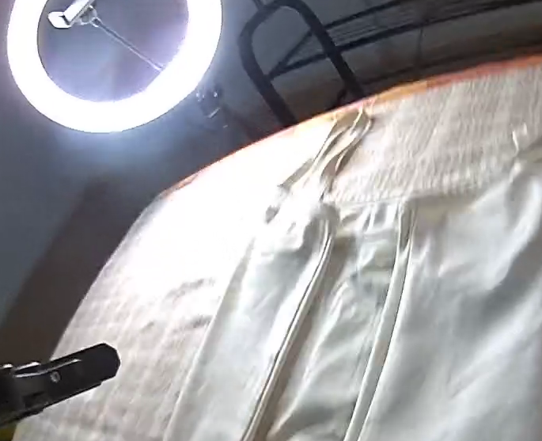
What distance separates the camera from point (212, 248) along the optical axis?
40.1 cm

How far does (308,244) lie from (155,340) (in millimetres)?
143

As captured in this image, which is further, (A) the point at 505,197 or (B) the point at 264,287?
(B) the point at 264,287

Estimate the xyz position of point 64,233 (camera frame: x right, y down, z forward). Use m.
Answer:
(-0.980, 0.013, 2.157)

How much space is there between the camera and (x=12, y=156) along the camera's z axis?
2038 millimetres

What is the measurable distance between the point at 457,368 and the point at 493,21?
115.1 cm

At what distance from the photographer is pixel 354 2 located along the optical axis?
134.3cm

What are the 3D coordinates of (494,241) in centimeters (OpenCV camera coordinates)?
(10.4, 0.8, 21.2)

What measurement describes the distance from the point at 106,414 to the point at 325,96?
3.782 feet

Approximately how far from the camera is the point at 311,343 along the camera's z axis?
9.26 inches

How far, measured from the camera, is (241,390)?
24.0cm

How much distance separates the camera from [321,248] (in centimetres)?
29.5

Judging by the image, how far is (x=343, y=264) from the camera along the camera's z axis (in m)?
0.272

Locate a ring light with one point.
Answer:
[113, 27]

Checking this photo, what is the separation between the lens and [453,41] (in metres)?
1.161

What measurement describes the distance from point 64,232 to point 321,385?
7.254 ft

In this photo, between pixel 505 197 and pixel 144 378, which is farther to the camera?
pixel 144 378

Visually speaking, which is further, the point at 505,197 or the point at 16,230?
the point at 16,230
